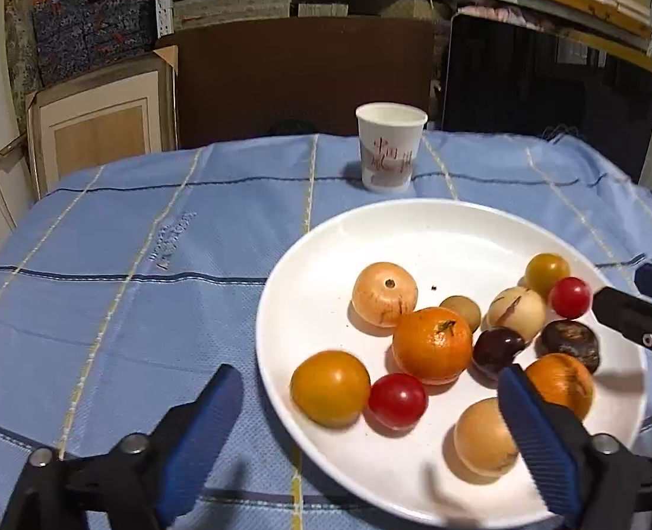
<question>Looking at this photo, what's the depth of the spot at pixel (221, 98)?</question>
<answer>around 41.3 in</answer>
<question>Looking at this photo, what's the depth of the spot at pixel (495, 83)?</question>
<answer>around 38.6 in</answer>
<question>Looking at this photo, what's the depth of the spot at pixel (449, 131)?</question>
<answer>around 43.5 in</answer>
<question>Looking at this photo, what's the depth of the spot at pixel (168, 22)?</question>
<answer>around 36.4 in</answer>
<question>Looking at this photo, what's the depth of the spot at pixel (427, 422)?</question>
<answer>around 7.1 in</answer>
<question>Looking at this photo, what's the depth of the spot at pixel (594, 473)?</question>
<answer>around 2.2 in</answer>
